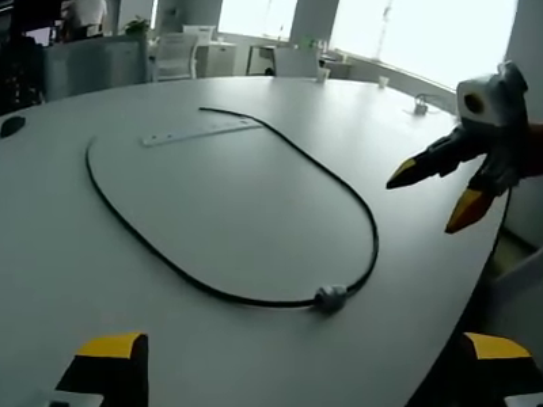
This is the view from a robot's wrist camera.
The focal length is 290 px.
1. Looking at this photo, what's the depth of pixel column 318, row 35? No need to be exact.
Approximately 2.95 meters
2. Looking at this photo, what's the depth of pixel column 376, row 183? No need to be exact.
Approximately 0.52 meters
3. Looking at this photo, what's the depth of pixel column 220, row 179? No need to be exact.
Approximately 0.46 meters
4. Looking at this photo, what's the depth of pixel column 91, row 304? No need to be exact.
Approximately 0.23 meters
